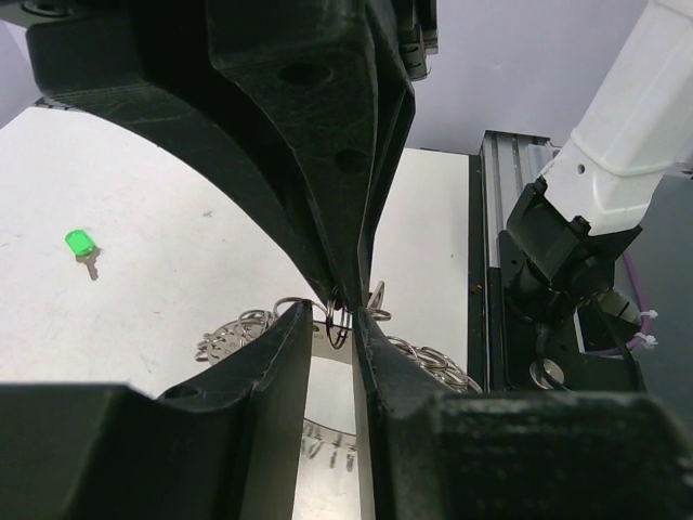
Input: Find the depth of the surface at (548, 94). [inches]
Output: In this image, the depth of the surface at (548, 94) is roughly 22.6 inches.
Input: What's the as-the-crow-flies distance from the surface at (548, 94) to the surface at (122, 191)? [inches]
Output: Between the surface at (548, 94) and the surface at (122, 191), the distance is 22.9 inches.
Input: Please determine whether the surface at (326, 191) is closer to the camera than the surface at (169, 256).
Output: Yes.
Input: How far apart are the surface at (326, 191) and the surface at (600, 165) in real space, point to point? [inches]
Output: A straight line from the surface at (326, 191) to the surface at (600, 165) would be 9.9 inches long.
Input: I need the actual distance from the surface at (169, 256) to the surface at (291, 158), not the on-screen one. [inches]
Output: The distance of the surface at (169, 256) from the surface at (291, 158) is about 16.2 inches.
Input: distance camera the surface at (122, 191)
[inches]
Output: From the lens, the surface at (122, 191) is about 21.7 inches away.
